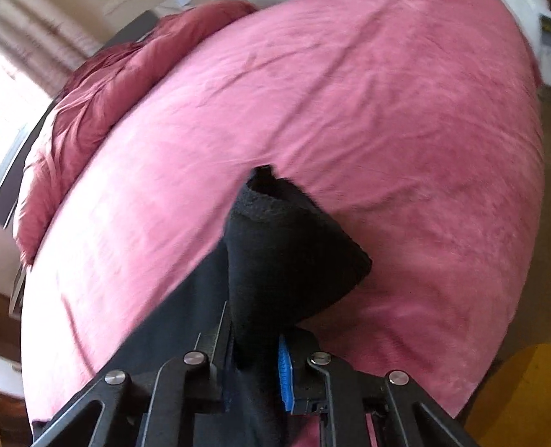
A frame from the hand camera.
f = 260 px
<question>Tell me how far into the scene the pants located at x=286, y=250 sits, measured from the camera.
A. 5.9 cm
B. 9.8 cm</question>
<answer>B. 9.8 cm</answer>
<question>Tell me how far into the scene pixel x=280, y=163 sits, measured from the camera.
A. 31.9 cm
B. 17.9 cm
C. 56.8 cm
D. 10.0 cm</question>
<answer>A. 31.9 cm</answer>
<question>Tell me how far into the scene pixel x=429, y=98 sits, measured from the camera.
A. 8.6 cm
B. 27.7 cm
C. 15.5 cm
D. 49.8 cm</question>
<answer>B. 27.7 cm</answer>
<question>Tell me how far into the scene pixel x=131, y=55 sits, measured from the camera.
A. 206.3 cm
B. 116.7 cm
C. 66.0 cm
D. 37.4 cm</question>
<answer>B. 116.7 cm</answer>
